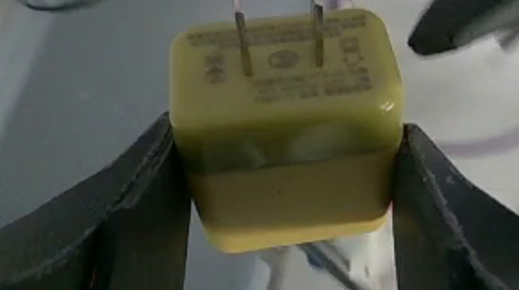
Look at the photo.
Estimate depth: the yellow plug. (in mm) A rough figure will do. 116 mm
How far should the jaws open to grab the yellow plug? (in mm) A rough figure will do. 38 mm
